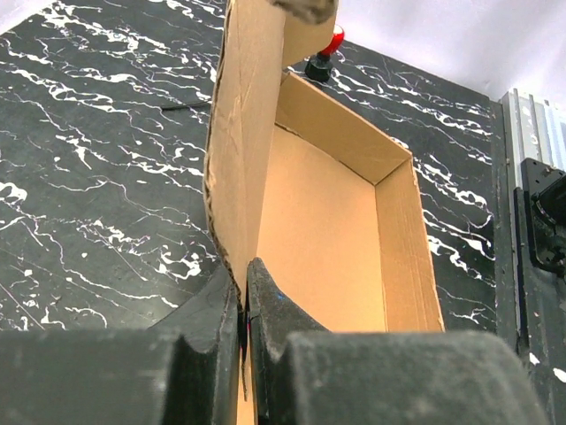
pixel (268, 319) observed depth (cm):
8.3
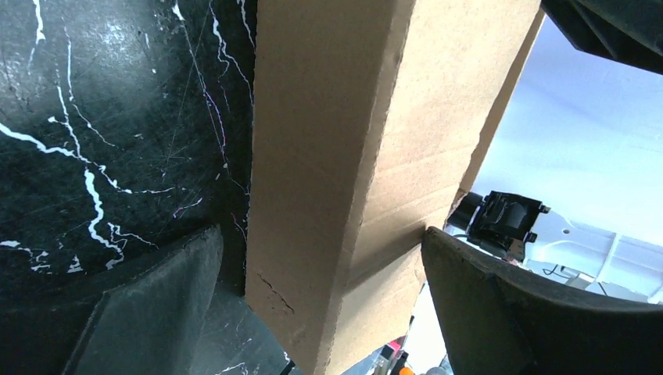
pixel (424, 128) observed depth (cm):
10.5
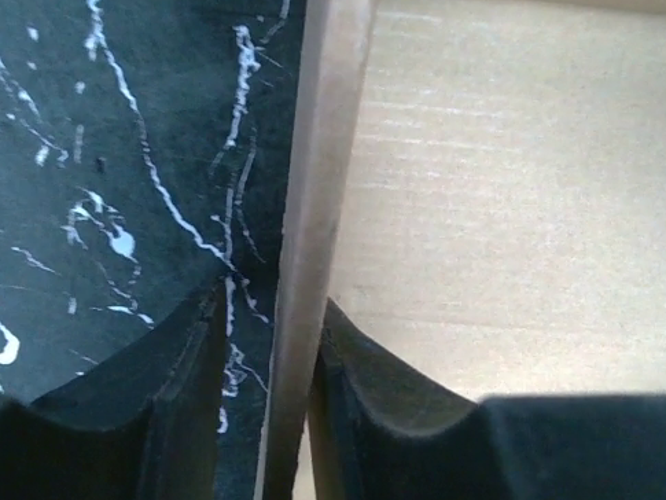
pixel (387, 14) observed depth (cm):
12.8
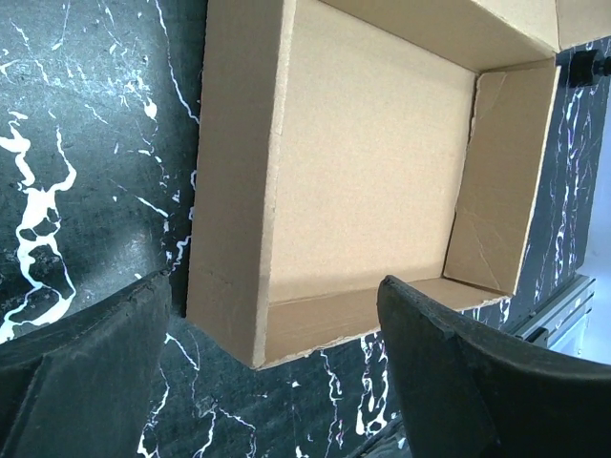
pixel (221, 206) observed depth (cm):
18.3
